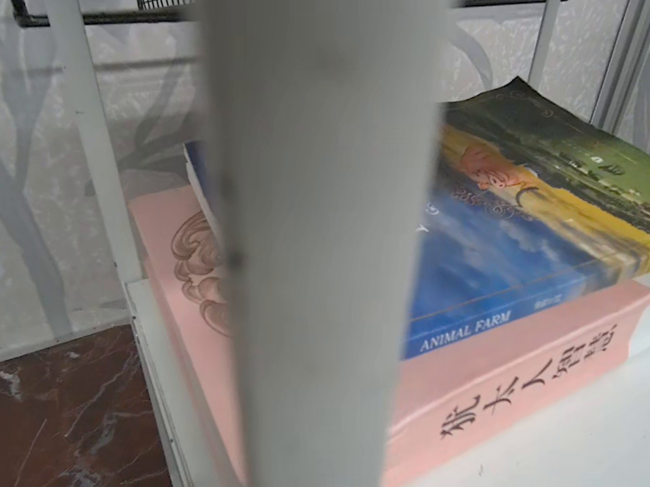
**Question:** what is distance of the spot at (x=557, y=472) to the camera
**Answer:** 6.2 inches

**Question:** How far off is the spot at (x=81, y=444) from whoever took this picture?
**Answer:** 14.0 inches

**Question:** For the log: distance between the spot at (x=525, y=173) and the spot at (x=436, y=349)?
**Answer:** 4.3 inches

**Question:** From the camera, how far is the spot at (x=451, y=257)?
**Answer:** 6.6 inches

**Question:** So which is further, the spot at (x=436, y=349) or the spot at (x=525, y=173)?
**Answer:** the spot at (x=525, y=173)

